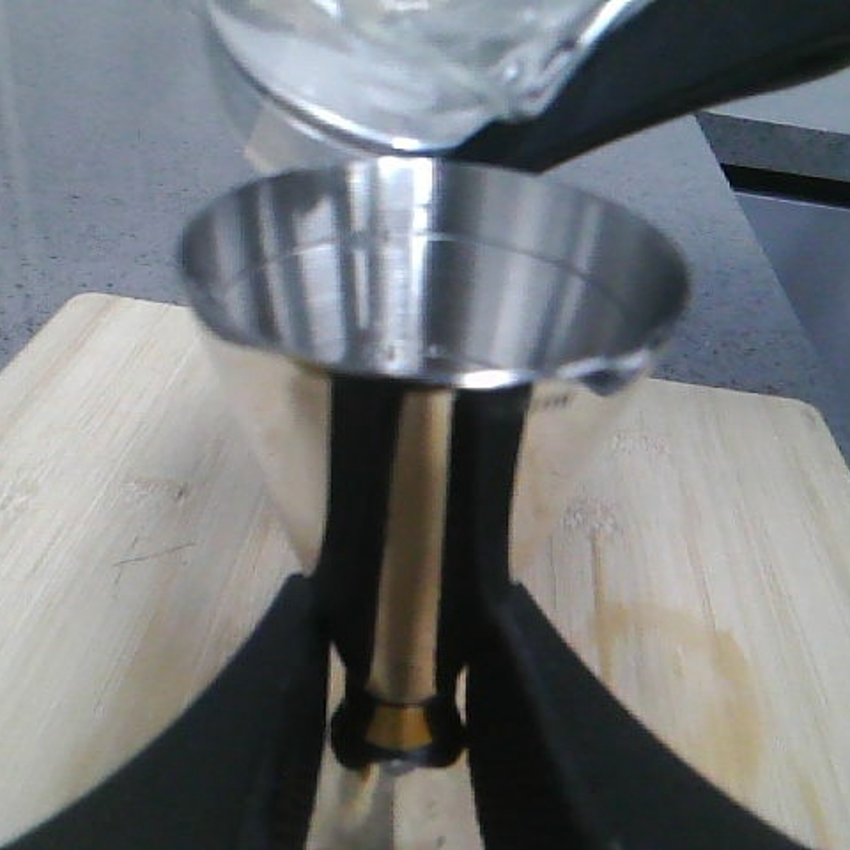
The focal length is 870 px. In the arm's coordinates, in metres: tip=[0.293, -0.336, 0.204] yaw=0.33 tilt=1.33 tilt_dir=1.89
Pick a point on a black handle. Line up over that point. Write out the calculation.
Black handle: pixel (680, 57)
Spot straight below the gripper: (386, 780)
Error right in the picture ≈ 0.026 m
Error up in the picture ≈ 0.025 m
Picture right, in the arm's axes = (cos(yaw), sin(yaw)) = (cos(0.33), sin(0.33)) = (0.946, 0.324)
Picture up, in the arm's axes = (-sin(yaw), cos(yaw)) = (-0.324, 0.946)
Move = error right × picture right + error up × picture up = 0.026 × (0.946, 0.324) + 0.025 × (-0.324, 0.946) = (0.016, 0.032) m
Goal = tip + move = (0.293, -0.336) + (0.016, 0.032) = (0.309, -0.304) m
Distance to move = √(0.016² + 0.032²) = 0.036 m
Lined up already (within 0.02 m)? 0.036 ≥ 0.02, so no
